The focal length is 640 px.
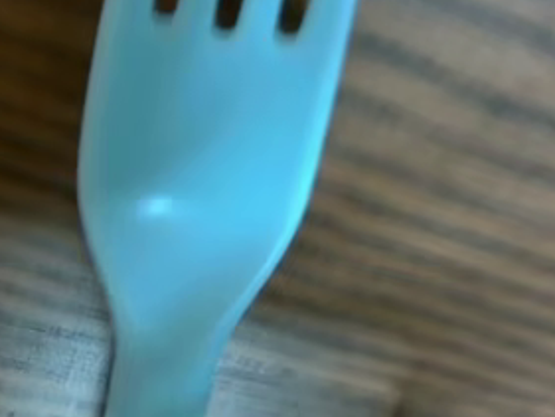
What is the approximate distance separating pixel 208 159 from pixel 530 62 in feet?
0.120

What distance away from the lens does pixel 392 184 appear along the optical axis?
3.10 inches

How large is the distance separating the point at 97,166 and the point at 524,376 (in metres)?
0.066

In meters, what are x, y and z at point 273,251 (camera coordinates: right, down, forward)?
(-0.001, 0.005, 0.073)

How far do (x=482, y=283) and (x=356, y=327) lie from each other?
0.017 m

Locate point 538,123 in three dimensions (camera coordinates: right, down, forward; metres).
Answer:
(0.029, -0.009, 0.078)

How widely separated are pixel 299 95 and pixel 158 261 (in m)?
0.023

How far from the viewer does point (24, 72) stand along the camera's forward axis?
2.62 inches

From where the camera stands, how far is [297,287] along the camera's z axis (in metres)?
0.083

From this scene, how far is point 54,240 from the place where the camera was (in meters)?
0.075

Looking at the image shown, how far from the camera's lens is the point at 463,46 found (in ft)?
0.240

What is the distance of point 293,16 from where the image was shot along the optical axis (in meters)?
0.066

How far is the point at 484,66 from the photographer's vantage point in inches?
2.93

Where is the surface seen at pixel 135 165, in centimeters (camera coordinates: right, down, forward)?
(-1.5, -0.5, 6.6)

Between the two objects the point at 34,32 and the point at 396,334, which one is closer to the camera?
the point at 34,32

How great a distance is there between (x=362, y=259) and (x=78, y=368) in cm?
4.0

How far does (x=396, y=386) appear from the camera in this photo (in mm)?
92

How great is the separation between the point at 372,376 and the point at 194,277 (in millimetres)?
34

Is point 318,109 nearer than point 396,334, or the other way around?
point 318,109

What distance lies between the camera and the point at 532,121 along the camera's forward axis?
7.8 cm
